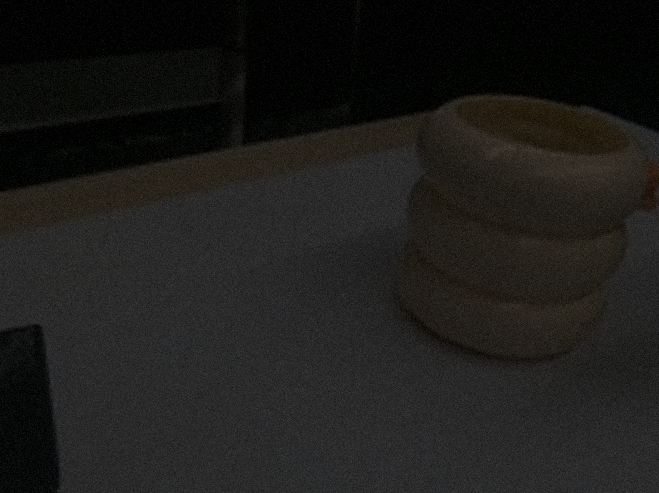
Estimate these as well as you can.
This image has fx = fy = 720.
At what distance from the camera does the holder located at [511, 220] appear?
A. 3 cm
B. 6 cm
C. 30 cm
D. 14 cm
C.
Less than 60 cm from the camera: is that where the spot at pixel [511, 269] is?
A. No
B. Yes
B.
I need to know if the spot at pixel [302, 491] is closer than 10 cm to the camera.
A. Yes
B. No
B.
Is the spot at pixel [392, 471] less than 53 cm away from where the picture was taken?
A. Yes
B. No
A.
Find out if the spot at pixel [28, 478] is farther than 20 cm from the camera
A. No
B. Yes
A.
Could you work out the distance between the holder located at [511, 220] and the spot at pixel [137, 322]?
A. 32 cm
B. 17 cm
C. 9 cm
B.
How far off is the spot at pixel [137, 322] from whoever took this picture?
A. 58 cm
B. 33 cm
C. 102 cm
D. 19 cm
B.
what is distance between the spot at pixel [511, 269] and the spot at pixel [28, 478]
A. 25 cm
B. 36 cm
A.
